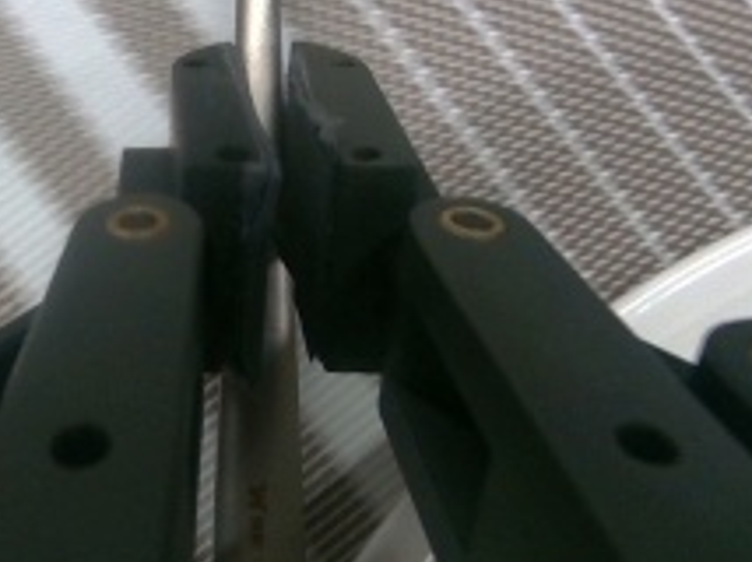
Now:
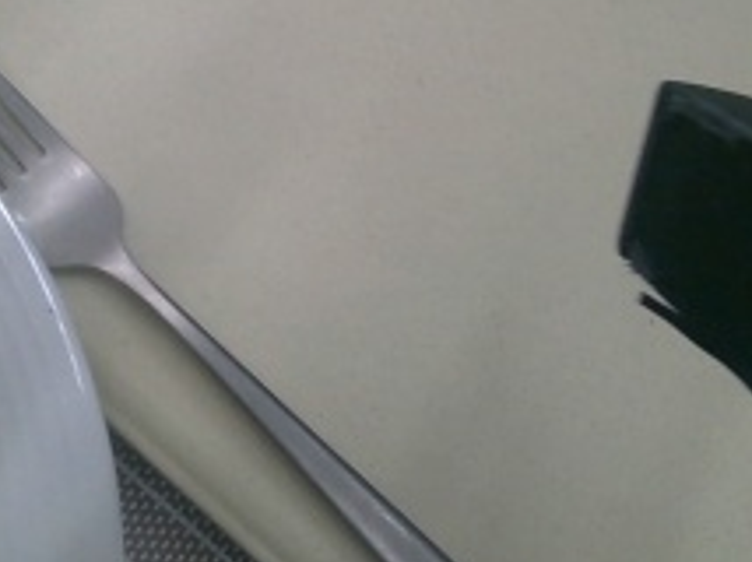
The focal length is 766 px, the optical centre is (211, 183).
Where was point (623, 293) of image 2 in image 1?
out of view
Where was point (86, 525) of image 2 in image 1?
out of view
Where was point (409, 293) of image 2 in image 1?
out of view
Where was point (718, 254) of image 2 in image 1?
on the gripper
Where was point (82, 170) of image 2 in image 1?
out of view
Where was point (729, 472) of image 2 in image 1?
out of view
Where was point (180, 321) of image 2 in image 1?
out of view
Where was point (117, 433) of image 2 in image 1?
out of view
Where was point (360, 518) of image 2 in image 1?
out of view
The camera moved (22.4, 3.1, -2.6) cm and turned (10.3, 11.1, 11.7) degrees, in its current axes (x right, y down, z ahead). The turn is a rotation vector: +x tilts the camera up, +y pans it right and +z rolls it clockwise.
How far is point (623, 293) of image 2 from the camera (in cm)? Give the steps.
Same point in image 1: out of view, so can't triangulate
Estimated depth ≈ 18.1 cm
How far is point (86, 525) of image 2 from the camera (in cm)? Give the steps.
Same point in image 1: out of view, so can't triangulate
Estimated depth ≈ 12.0 cm
